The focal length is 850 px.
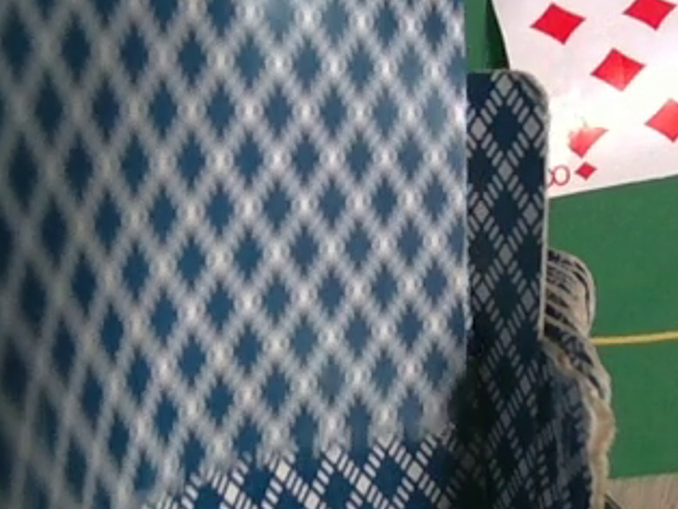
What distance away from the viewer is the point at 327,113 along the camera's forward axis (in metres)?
0.053

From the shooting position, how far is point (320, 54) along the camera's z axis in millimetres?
52

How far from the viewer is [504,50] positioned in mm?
225

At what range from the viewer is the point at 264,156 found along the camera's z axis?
0.172 feet

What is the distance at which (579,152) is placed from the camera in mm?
223

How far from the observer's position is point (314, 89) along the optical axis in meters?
0.053

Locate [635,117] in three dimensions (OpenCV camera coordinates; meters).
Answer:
(0.080, -0.037, 0.223)

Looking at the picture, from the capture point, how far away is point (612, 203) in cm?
22.8

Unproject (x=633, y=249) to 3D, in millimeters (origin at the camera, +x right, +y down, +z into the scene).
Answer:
(80, -2, 228)

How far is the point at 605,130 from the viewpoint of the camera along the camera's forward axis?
223mm

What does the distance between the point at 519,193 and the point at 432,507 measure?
2.3cm

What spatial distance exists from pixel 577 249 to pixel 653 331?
0.099 feet

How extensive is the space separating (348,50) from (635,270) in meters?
0.193

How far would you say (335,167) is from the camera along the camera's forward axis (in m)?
0.054

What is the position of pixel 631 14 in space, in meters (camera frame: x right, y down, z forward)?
(0.079, -0.065, 0.223)
